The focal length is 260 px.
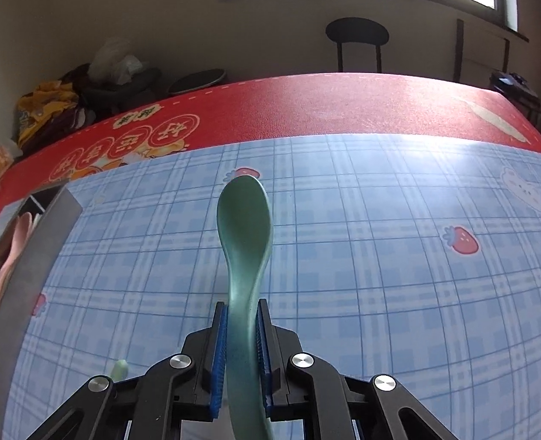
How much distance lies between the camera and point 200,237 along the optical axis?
0.604 ft

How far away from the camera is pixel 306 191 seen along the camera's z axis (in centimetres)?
20.0

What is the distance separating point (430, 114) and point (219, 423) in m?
0.367

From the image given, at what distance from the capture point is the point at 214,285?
0.157 metres

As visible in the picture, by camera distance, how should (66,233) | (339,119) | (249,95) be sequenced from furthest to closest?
(249,95) > (339,119) > (66,233)

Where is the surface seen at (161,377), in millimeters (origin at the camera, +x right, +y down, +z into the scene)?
(-30, 45, 61)

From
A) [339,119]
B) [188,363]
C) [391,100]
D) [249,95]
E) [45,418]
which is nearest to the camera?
[188,363]

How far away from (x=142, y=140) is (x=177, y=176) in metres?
0.131

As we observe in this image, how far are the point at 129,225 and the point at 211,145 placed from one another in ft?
0.393

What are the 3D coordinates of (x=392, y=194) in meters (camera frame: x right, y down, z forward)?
(0.094, -0.021, 0.187)

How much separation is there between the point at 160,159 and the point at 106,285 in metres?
0.155

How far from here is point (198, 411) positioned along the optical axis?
57 millimetres

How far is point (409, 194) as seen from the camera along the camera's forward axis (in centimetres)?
18.5

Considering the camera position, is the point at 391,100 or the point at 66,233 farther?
the point at 391,100

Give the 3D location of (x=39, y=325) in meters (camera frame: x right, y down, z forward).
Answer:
(-0.194, 0.085, 0.147)

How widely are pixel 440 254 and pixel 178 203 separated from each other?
0.204 m

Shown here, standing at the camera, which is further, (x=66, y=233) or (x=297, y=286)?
(x=66, y=233)

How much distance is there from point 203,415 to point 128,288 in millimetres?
133

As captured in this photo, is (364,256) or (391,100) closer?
(364,256)

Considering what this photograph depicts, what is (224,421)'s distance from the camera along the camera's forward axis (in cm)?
10.2

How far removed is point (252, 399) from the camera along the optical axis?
83 millimetres

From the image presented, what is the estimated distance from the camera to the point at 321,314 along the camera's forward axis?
135 mm

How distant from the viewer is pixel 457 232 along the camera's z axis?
156mm
